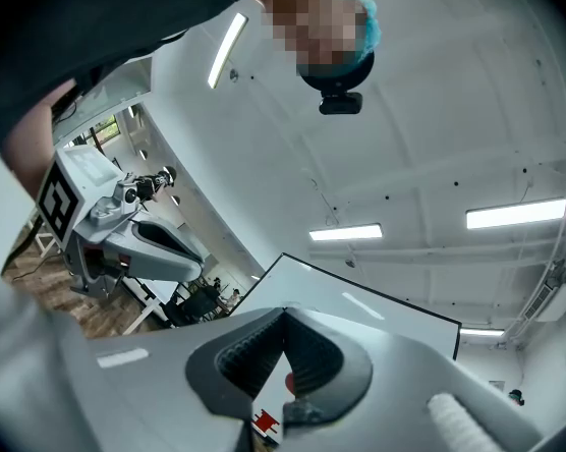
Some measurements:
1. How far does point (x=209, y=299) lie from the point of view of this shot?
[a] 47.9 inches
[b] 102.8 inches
[b] 102.8 inches
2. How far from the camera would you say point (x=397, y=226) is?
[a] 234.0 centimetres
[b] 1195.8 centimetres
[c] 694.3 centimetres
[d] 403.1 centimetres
[a] 234.0 centimetres
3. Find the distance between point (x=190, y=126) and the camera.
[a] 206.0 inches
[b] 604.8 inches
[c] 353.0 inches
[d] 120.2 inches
[d] 120.2 inches
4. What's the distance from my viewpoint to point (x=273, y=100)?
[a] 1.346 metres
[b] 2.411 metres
[b] 2.411 metres
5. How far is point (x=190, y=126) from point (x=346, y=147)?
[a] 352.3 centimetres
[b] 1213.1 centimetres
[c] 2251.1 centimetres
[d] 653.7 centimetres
[a] 352.3 centimetres
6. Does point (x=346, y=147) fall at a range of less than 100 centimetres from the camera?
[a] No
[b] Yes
[a] No
